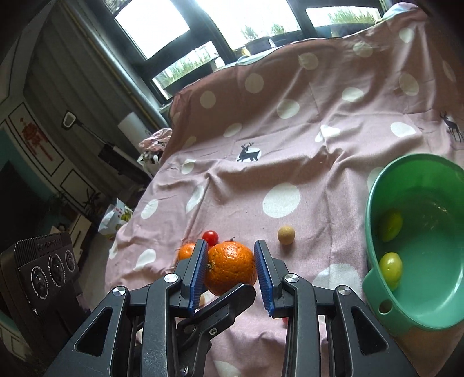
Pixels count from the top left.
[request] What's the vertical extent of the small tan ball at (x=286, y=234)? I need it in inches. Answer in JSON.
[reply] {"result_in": 0.9}
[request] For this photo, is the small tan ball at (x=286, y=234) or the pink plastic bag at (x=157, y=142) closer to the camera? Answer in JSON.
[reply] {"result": "small tan ball"}
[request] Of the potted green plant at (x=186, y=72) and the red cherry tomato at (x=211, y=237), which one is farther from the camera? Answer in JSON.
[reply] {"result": "potted green plant"}
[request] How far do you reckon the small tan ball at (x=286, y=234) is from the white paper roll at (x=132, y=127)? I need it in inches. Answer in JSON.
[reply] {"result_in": 47.9}
